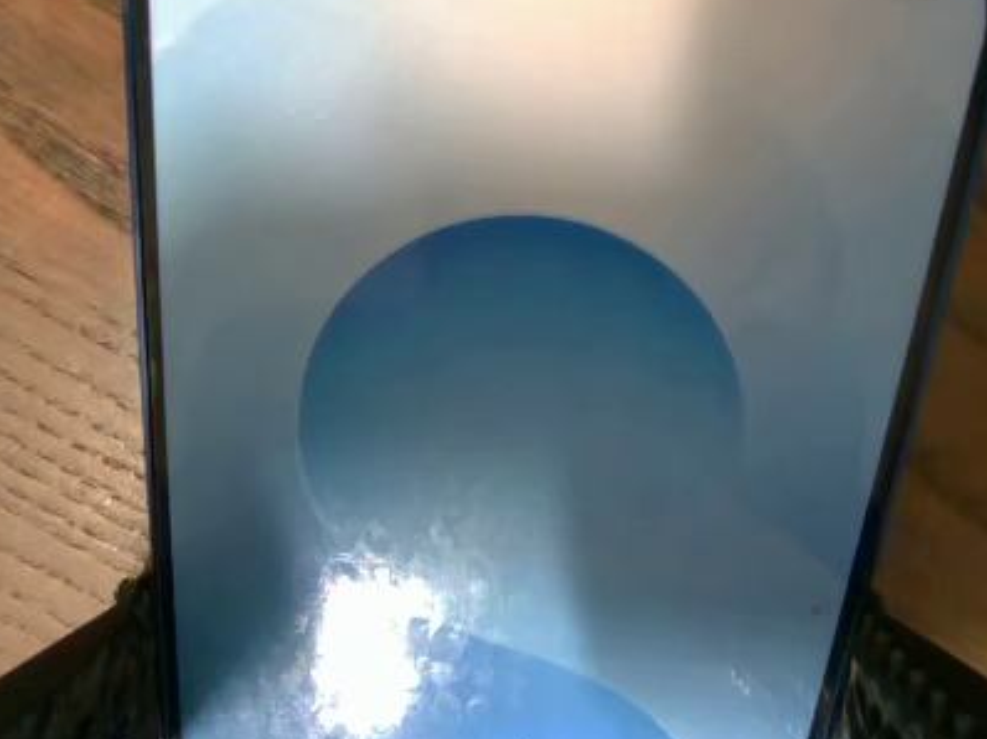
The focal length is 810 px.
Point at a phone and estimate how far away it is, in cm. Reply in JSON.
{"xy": [556, 159], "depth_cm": 7.1}
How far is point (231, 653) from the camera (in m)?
0.09
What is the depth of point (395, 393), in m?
0.08
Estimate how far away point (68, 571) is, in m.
0.10
